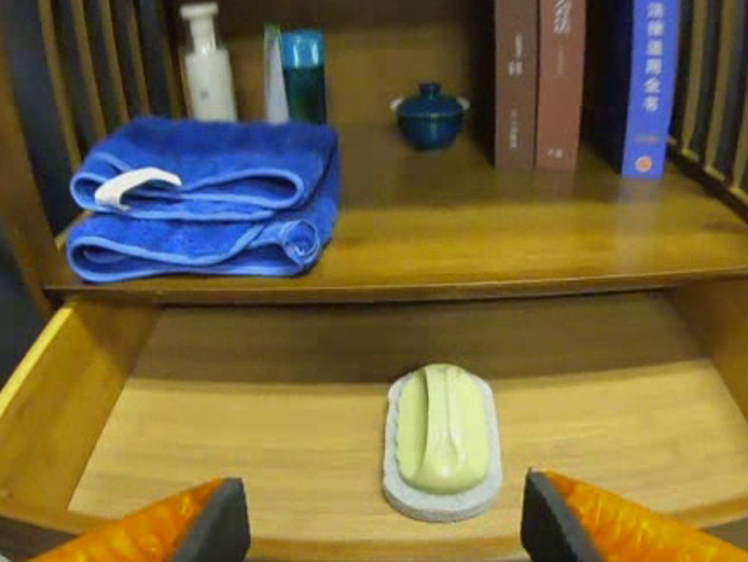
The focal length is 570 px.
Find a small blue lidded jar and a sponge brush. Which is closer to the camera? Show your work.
Small blue lidded jar: pixel (432, 114), depth: about 50.0 cm
Sponge brush: pixel (443, 441), depth: about 31.5 cm
Compare the depths: 31.5 < 50.0
Closer to the camera: sponge brush
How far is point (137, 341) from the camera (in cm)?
41.8
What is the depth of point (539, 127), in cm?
46.7
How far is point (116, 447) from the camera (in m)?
0.341
